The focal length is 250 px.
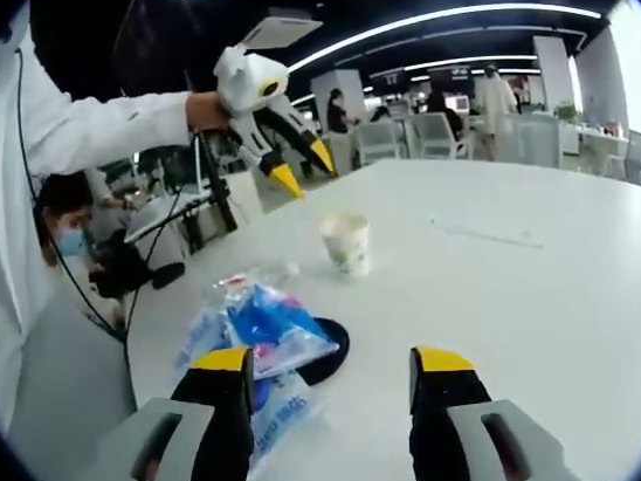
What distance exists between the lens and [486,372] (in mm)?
171

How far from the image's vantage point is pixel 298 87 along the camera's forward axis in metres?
4.950

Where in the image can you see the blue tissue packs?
(259,328)

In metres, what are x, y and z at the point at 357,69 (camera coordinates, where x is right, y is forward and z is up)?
(0.844, 4.745, 3.990)

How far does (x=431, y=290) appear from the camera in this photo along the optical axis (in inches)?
11.81

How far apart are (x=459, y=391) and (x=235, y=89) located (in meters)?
0.311

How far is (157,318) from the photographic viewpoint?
1.267ft

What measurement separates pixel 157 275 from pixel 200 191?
24.5 centimetres

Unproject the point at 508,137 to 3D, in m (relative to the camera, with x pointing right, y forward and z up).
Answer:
(1.134, 1.083, 0.623)

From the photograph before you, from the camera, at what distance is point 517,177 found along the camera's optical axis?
564 mm

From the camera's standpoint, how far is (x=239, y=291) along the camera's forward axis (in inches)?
12.88

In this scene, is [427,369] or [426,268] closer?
[427,369]

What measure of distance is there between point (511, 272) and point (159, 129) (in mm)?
528

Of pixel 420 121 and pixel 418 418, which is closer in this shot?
pixel 418 418

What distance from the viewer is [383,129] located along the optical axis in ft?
8.859

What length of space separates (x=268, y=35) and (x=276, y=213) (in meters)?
3.032

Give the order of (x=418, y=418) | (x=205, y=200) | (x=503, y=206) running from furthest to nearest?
(x=205, y=200), (x=503, y=206), (x=418, y=418)

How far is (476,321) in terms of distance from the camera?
0.229m
